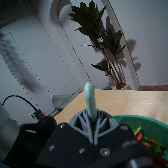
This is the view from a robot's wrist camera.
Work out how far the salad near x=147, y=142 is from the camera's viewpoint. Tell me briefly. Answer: The camera is 13 cm from the salad near x=147, y=142.
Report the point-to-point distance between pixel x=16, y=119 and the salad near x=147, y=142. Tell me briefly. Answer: Around 243 cm, point to point.
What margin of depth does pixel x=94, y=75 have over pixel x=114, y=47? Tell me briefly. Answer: Around 108 cm deeper.
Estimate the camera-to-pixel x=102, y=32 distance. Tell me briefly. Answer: About 119 cm from the camera.
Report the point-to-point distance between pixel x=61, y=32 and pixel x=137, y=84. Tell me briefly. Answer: My estimate is 202 cm.
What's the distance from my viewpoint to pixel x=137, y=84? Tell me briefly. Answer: 144 cm, roughly.
